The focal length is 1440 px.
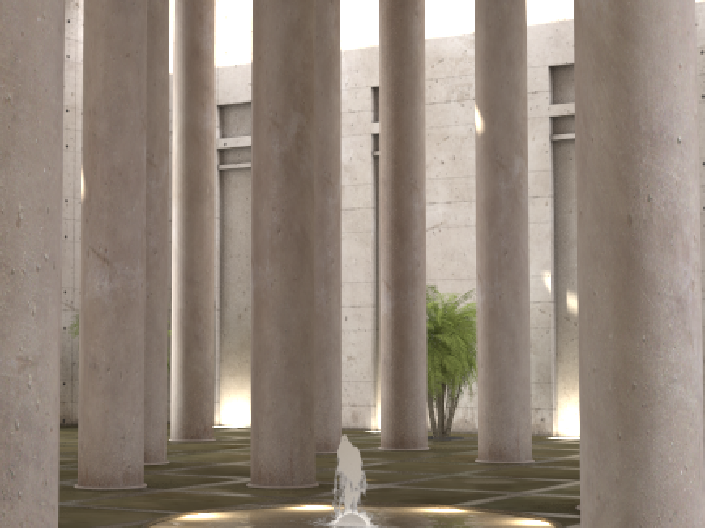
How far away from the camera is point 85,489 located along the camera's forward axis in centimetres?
1714

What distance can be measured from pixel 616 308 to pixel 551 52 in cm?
2023

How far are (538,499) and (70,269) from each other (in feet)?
63.6

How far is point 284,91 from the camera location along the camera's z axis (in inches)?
695

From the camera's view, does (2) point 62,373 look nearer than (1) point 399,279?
No

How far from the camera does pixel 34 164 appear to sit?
8.83 metres

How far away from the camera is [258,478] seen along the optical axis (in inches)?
689

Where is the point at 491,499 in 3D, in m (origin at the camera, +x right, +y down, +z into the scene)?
(1.54, 2.61, 16.00)

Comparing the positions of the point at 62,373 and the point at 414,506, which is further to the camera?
the point at 62,373

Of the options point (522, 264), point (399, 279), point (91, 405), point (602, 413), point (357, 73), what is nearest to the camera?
point (602, 413)

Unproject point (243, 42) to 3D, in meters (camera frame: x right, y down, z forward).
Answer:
(-2.49, -5.07, 32.83)

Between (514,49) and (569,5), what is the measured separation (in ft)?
24.0

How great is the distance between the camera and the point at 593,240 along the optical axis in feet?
30.5

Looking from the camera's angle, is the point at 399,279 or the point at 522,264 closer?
the point at 522,264

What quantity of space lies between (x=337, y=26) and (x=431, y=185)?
6.77 m

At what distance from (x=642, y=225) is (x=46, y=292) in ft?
12.4

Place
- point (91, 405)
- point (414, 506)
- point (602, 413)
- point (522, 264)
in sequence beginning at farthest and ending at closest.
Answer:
1. point (522, 264)
2. point (91, 405)
3. point (414, 506)
4. point (602, 413)

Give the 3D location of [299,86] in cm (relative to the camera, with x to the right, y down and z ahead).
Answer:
(-66, -219, 1773)

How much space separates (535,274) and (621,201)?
1961cm

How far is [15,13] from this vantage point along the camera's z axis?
28.9ft

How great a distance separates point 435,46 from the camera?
3017cm

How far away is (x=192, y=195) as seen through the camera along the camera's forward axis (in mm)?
27066

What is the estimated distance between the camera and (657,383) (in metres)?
9.07
